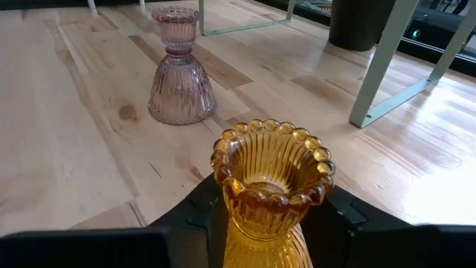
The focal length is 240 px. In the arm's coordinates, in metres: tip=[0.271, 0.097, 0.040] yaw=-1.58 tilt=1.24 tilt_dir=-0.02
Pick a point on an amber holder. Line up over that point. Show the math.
Amber holder: pixel (271, 182)
Where the gripper would land: (265, 177)
Error right in the image ≈ 0.003 m
Error up in the image ≈ -0.005 m
Image right, in the arm's axes = (cos(yaw), sin(yaw)) = (cos(-1.58), sin(-1.58)) = (-0.009, -1.000)
Image up, in the arm's axes = (-sin(yaw), cos(yaw)) = (1.000, -0.009)
Move = error right * image right + error up * image up = 0.003 * (-0.009, -1.000) + (-0.005) * (1.000, -0.009) = (-0.005, -0.003) m
Target = tip + move = (0.271, 0.097) + (-0.005, -0.003) = (0.266, 0.094) m
Length of the move = sqrt((-0.005)^2 + (-0.003)^2) = 0.006 m
Lined up before the move (within 0.02 m)? 0.006 < 0.02, so yes
